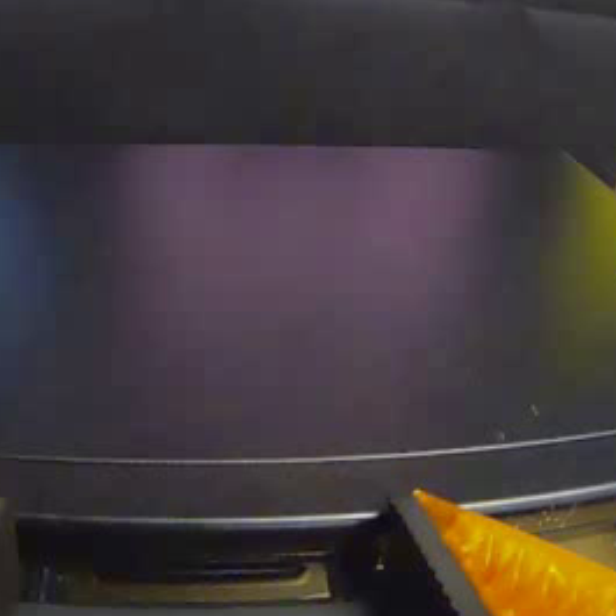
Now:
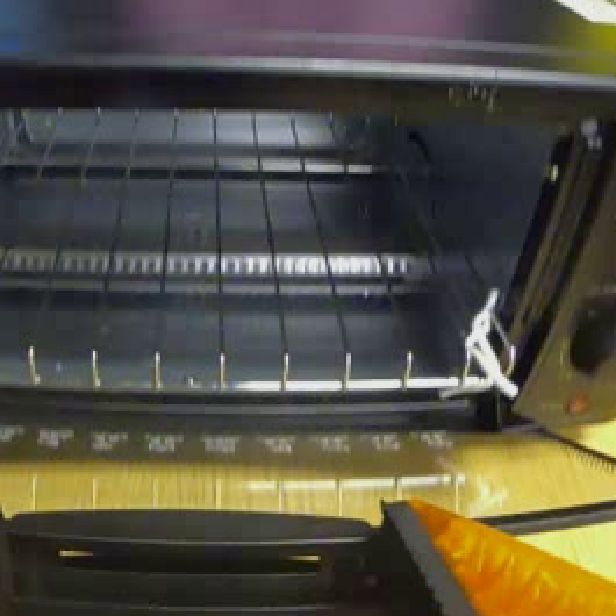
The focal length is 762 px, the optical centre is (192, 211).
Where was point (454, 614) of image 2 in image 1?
on the gripper
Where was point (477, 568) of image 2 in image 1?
on the gripper
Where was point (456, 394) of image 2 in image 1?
out of view
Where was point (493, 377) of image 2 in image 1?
out of view
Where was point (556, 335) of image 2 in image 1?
out of view
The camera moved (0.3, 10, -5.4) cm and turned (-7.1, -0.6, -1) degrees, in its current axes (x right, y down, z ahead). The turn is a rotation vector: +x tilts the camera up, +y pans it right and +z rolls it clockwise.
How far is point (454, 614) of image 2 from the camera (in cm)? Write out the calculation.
In image 1: it moves with the camera, so can't triangulate
Depth ≈ 9.5 cm
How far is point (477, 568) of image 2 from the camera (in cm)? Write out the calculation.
In image 1: it moves with the camera, so can't triangulate
Depth ≈ 10.9 cm
